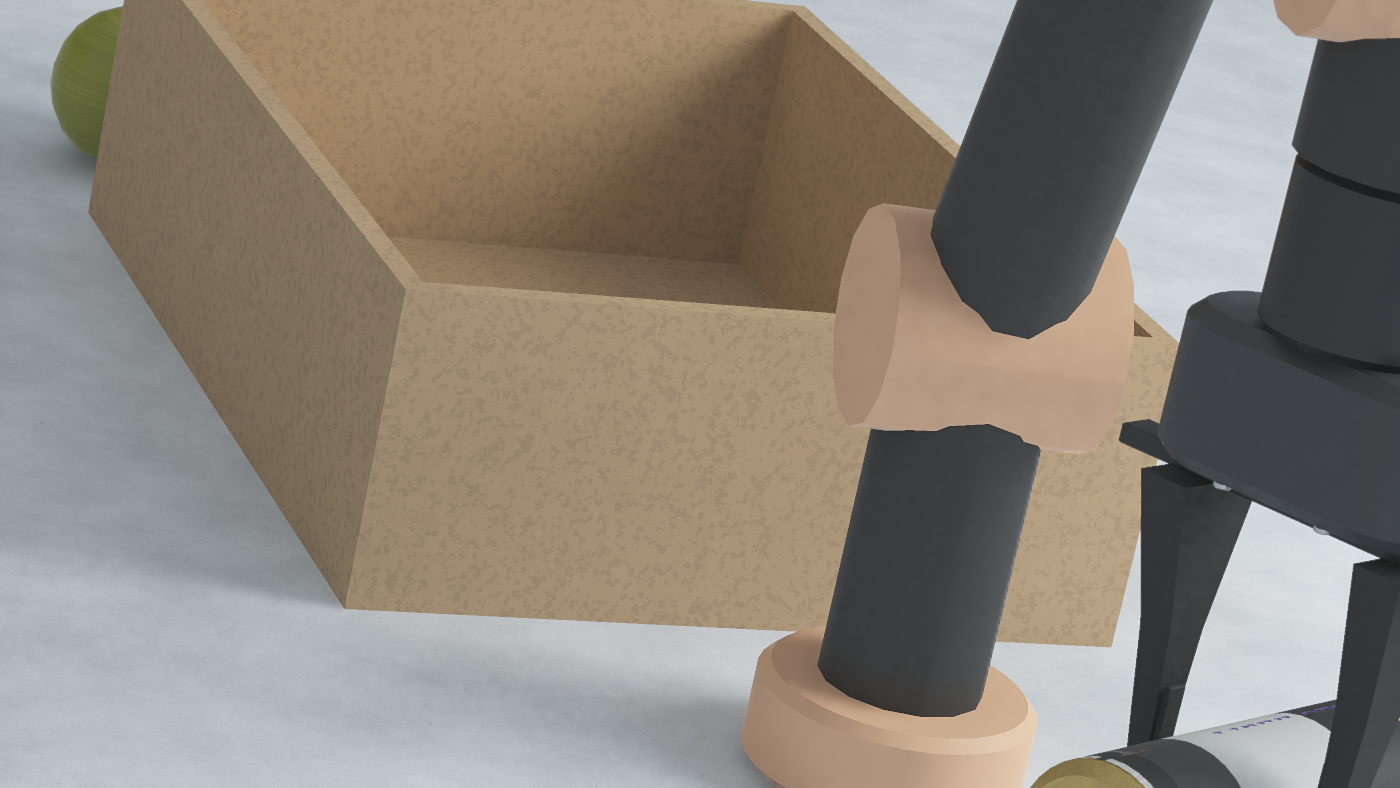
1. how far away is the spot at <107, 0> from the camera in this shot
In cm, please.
Around 242 centimetres
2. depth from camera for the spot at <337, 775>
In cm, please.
Around 164 centimetres
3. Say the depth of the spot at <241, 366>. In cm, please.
Around 190 centimetres
